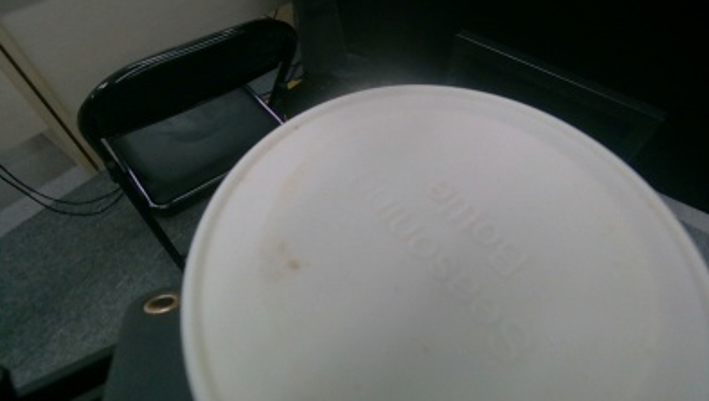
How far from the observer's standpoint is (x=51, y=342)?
3.778ft

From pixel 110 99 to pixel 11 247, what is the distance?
1.01 m

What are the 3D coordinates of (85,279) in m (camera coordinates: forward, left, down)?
(1.275, 0.875, 0.258)

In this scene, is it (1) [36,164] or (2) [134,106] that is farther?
(1) [36,164]

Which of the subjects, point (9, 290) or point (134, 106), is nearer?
point (134, 106)

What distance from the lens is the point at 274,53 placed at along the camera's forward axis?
2.704 feet

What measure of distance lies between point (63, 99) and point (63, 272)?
0.59 meters

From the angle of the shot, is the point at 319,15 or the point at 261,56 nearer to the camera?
the point at 261,56

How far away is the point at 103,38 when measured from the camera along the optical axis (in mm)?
1341

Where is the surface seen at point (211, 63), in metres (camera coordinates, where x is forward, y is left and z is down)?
(0.757, 0.277, -0.265)

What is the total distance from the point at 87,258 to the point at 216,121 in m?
0.70

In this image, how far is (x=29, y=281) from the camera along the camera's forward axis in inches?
49.99

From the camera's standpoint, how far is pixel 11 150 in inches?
53.61

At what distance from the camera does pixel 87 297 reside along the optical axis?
4.064 ft

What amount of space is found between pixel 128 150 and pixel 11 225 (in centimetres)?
77.8

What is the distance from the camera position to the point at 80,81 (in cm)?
135.0

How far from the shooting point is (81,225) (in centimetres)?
140.0
